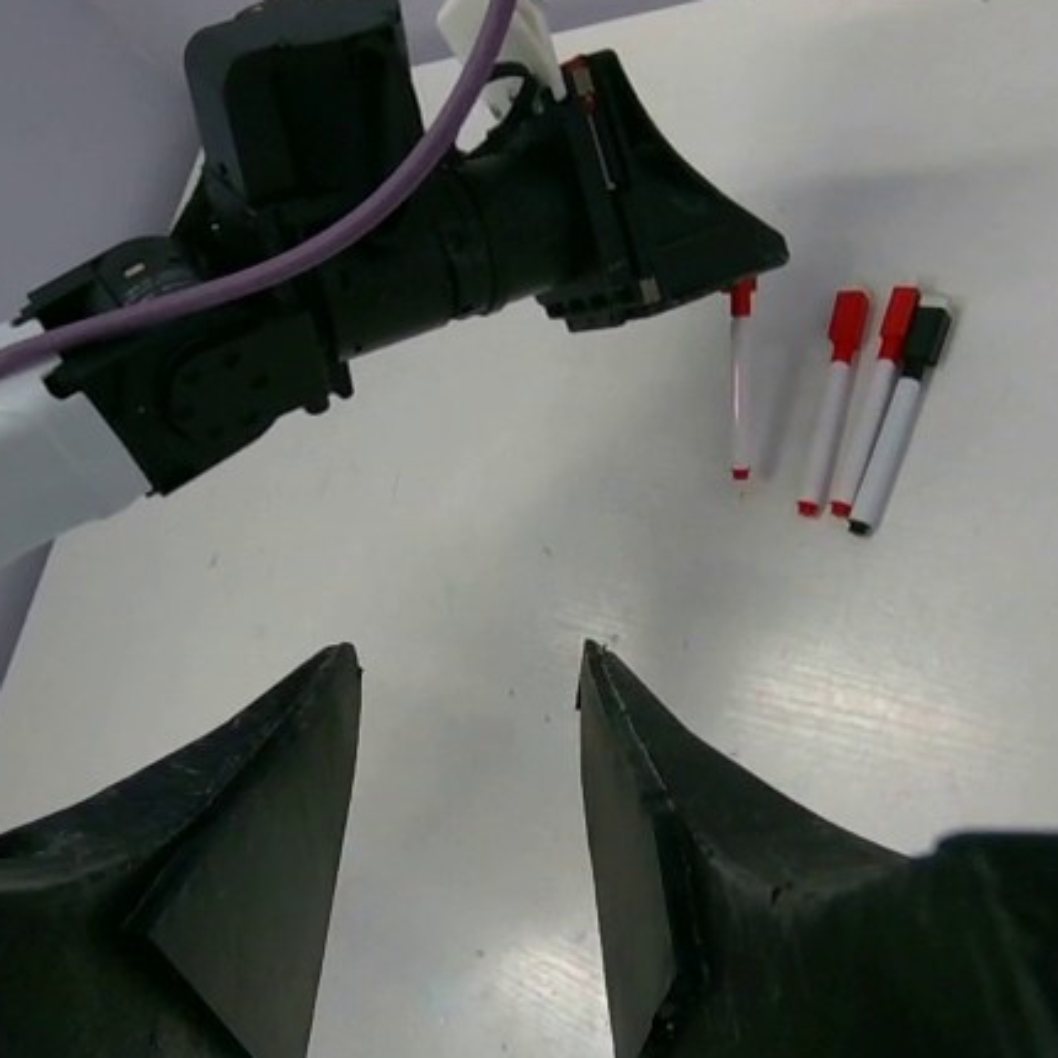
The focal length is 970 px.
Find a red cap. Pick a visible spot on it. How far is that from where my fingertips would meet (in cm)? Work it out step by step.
Where the fingertips would meet: pixel (464, 671), depth ≈ 14.9 cm
Red cap: pixel (850, 323), depth ≈ 44.1 cm
Forward = object depth - fingertip depth = 44.1 - 14.9 = 29.2 cm
Right of the fingertips ≈ 16.6 cm
Down from the fingertips ≈ -12.2 cm
Straight-line distance = √(forward² + right² + down²) = √(29.2² + 16.6² + (-12.2)²) = 35.7 cm
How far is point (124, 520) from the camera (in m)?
0.759
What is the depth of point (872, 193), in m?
0.465
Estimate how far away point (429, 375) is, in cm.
60.6
